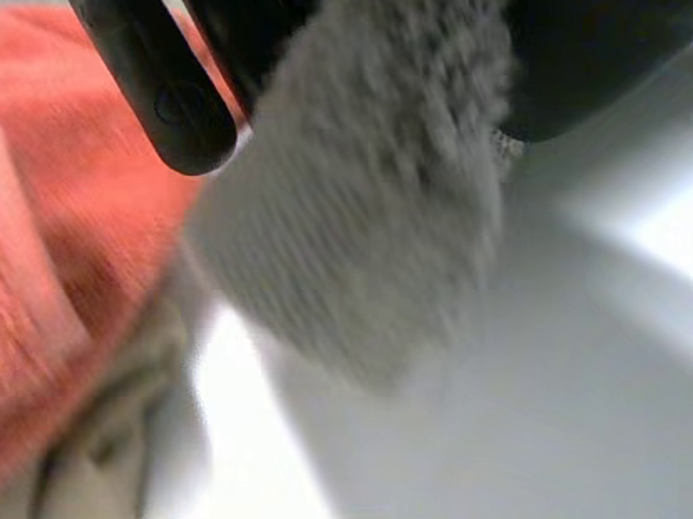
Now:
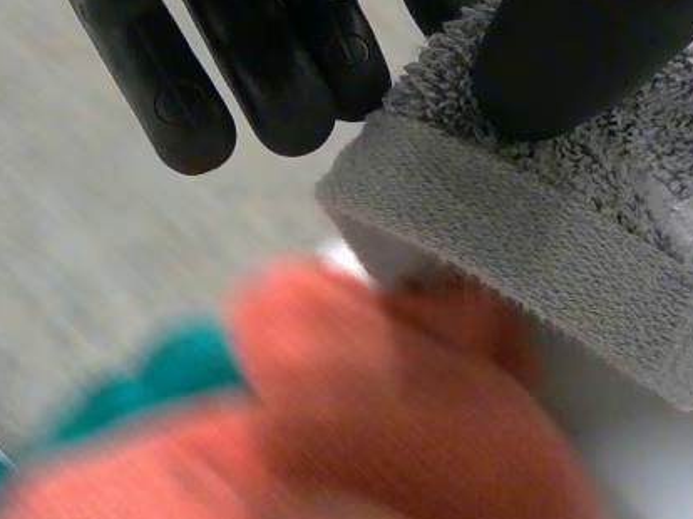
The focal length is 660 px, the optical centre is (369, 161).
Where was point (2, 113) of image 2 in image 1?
out of view
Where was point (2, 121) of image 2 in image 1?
out of view
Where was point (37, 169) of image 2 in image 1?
out of view
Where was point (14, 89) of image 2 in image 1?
out of view
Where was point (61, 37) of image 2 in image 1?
out of view
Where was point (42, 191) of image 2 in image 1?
out of view
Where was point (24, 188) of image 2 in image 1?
out of view
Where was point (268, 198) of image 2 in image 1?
out of view
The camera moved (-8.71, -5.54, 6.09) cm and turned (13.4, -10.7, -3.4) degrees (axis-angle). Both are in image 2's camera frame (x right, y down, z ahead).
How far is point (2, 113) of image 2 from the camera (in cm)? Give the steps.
In image 1: out of view, so can't triangulate
Depth by eye ≈ 50.3 cm
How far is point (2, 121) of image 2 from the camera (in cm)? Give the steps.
In image 1: out of view, so can't triangulate
Depth by eye ≈ 50.3 cm
